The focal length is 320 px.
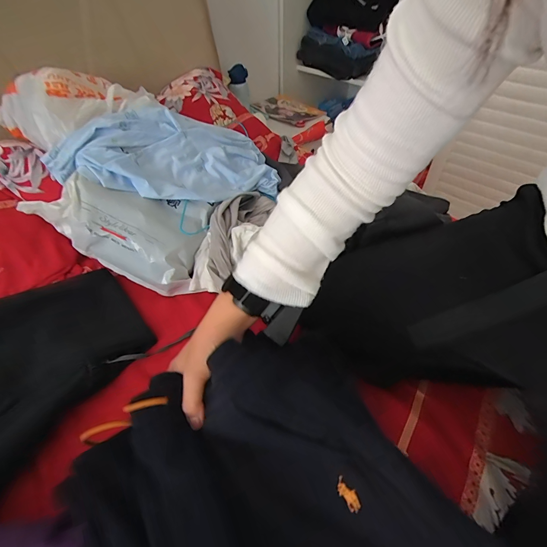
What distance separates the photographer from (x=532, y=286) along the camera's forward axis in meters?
0.364

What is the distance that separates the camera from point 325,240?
35.1 cm

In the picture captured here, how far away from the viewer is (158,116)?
0.640 m

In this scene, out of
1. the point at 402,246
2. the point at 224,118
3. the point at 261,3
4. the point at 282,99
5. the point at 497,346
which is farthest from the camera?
the point at 282,99

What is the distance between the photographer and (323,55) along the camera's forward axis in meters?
1.342

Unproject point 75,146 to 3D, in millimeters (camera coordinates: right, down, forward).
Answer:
(-336, -215, 546)

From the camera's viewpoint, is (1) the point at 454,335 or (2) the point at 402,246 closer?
(1) the point at 454,335

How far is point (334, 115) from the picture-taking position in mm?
1737

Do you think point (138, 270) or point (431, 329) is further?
point (138, 270)

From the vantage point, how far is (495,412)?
485 millimetres

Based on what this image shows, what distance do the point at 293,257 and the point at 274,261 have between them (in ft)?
0.075

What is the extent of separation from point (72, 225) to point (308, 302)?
1.329ft

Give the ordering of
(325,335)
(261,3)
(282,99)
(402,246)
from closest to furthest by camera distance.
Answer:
(325,335), (402,246), (261,3), (282,99)

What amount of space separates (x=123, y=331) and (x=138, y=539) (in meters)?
0.315

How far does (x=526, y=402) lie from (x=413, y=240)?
0.961ft

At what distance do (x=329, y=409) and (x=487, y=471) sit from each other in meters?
0.285

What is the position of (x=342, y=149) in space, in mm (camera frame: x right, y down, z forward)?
(67, -121, 314)

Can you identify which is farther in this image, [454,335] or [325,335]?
[325,335]

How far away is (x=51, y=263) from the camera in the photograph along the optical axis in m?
0.632

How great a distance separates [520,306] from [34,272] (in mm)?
781

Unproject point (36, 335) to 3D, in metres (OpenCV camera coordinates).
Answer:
(-0.350, 0.092, 0.475)

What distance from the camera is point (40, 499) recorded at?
0.393 m

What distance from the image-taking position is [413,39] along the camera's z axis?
0.227m
